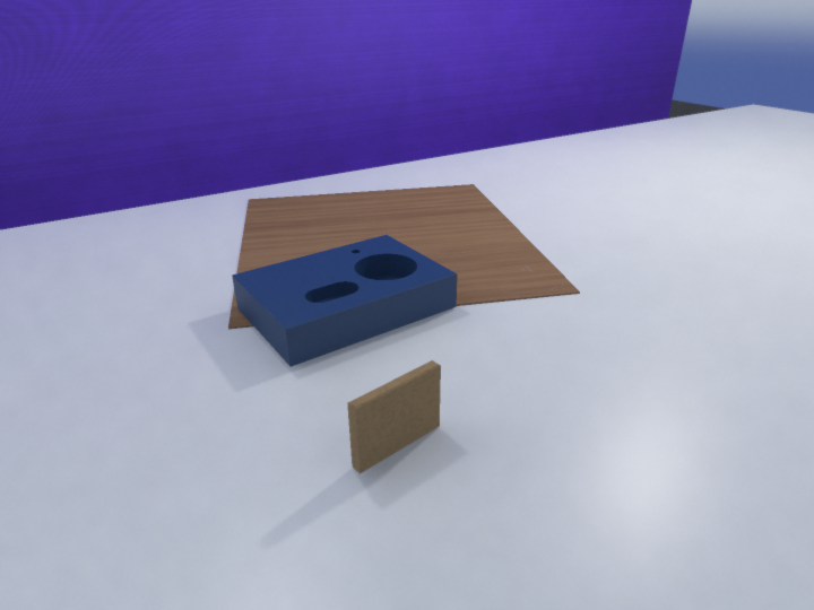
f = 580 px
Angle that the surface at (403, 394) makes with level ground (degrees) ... 90 deg
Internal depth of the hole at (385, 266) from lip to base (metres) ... 0.018 meters
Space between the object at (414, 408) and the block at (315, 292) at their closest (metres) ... 0.088 meters
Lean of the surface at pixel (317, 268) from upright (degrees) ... 90 deg
